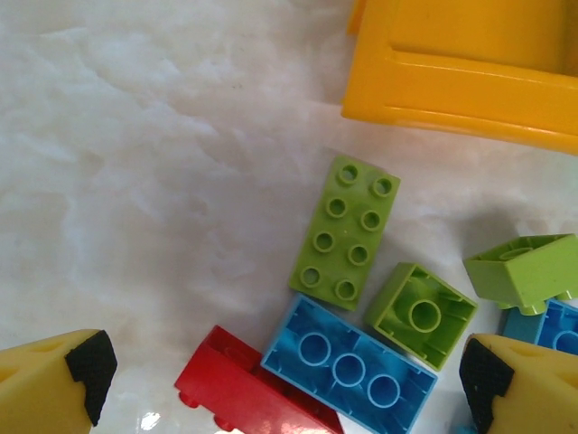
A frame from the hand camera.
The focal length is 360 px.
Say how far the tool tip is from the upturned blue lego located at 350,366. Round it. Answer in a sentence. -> The upturned blue lego located at 350,366 sits 6 cm from the gripper's fingertips.
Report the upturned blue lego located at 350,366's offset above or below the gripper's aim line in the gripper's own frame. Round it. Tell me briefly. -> Move 4 cm down.
